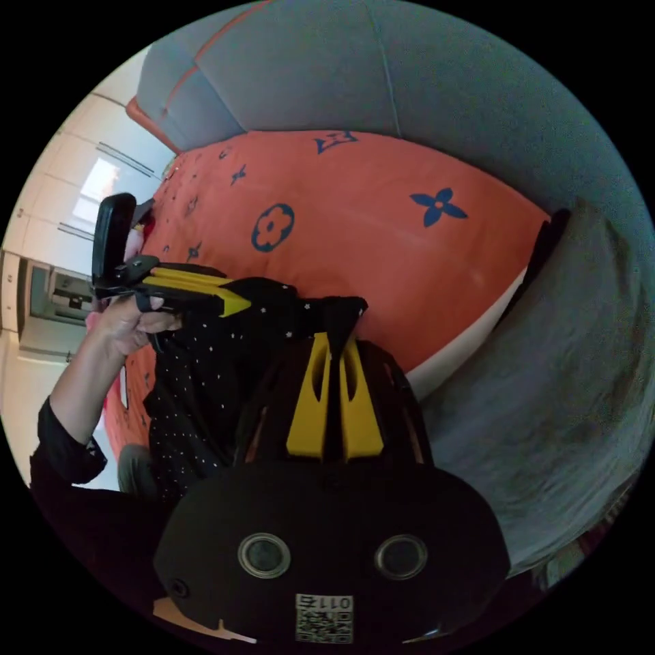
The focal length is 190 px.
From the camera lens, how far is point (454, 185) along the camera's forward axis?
127mm

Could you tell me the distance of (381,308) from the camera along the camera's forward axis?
154mm

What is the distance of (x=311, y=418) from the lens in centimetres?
6.8

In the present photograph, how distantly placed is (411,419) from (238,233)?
29.9cm

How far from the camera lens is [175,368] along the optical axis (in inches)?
10.07

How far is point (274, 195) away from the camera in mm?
220

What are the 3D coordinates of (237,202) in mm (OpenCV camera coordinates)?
(-146, -216, 254)

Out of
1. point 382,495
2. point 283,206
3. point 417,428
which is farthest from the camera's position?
point 283,206

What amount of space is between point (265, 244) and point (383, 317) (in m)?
0.166

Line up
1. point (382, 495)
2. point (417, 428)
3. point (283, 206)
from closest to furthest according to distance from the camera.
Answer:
point (382, 495)
point (417, 428)
point (283, 206)

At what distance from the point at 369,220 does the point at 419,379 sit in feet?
0.486

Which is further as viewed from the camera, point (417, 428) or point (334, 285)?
point (334, 285)

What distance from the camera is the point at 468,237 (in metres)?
0.123

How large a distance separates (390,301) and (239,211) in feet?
0.879

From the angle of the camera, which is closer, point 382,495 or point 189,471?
point 382,495

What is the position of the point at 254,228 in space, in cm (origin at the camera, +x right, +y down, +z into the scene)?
(-9.7, -14.3, 22.9)

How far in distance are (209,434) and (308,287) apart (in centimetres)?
23.3

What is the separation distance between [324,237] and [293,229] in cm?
4.5

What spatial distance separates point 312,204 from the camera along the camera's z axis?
19.2 cm

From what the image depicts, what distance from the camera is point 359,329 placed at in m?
0.158

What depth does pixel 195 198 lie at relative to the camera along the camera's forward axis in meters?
0.333

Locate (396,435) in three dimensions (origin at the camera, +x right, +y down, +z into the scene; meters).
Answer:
(0.026, 0.038, 0.062)

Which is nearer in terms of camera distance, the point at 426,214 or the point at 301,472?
the point at 301,472
